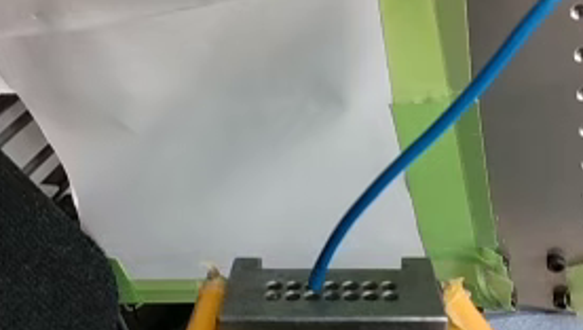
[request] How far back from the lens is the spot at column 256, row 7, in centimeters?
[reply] The estimated depth of the spot at column 256, row 7 from the camera is 32.4 cm.
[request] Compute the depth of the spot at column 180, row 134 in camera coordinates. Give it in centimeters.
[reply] Measured from the camera, the spot at column 180, row 134 is 39.9 cm away.
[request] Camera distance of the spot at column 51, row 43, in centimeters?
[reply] Seen from the camera, the spot at column 51, row 43 lies at a depth of 40.3 cm.
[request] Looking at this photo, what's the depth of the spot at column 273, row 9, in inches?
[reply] Looking through the camera, the spot at column 273, row 9 is about 12.6 in away.
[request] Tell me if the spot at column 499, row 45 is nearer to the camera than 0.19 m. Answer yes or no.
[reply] no
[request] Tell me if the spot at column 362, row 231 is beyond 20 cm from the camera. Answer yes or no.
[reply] yes
